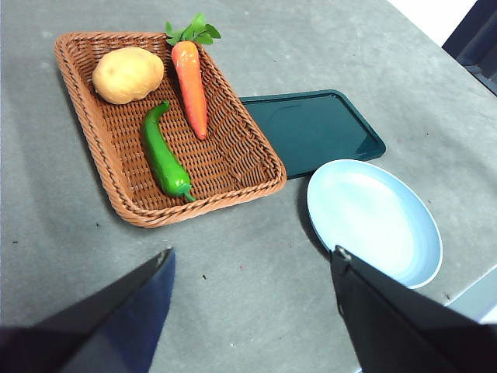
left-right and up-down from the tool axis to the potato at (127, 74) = left by 15.4 cm, up by 5.0 cm
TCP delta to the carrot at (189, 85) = left by 8.6 cm, up by 3.4 cm, forward by 37.2 cm
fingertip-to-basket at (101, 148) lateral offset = left by 15.2 cm
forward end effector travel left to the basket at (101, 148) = 22.8 cm
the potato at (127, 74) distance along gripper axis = 33.6 cm
